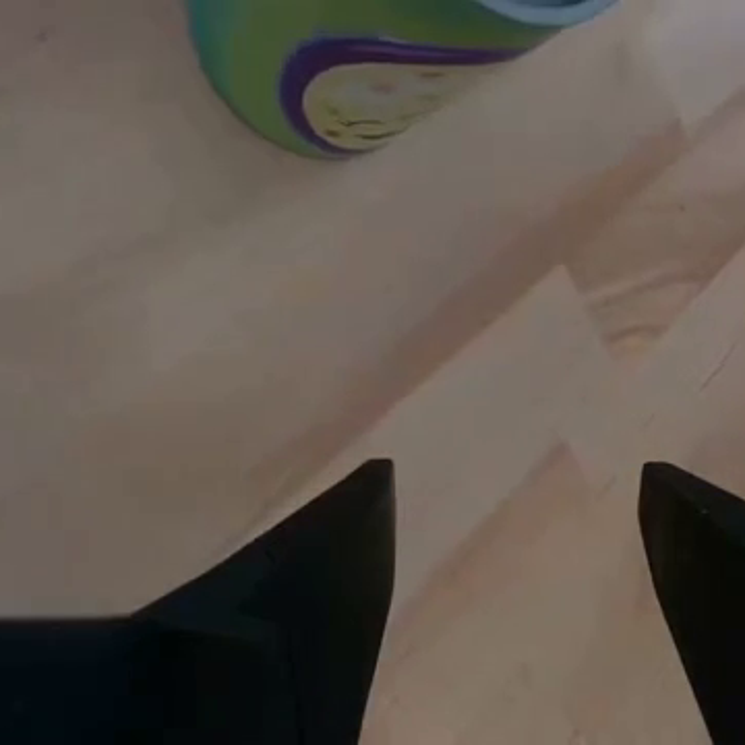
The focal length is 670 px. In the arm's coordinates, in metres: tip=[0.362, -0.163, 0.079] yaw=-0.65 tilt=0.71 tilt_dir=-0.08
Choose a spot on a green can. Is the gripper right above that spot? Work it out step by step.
Green can: at (330, 71)
Going straight down, the gripper lands at: (324, 455)
Gap right in the picture: about -0.019 m
Gap up in the picture: about 0.079 m
Picture right, in the arm's axes = (cos(yaw), sin(yaw)) = (cos(-0.65), sin(-0.65)) = (0.796, -0.605)
Picture up, in the arm's axes = (-sin(yaw), cos(yaw)) = (0.605, 0.796)
Move = gap right * picture right + gap up * picture up = -0.019 * (0.796, -0.605) + 0.079 * (0.605, 0.796) = (0.033, 0.074) m
Goal = tip + move = (0.362, -0.163) + (0.033, 0.074) = (0.395, -0.089) m
Length of the move = sqrt(0.033^2 + 0.074^2) = 0.081 m
Lined up (within 0.02 m)? 0.081 >= 0.02, so no
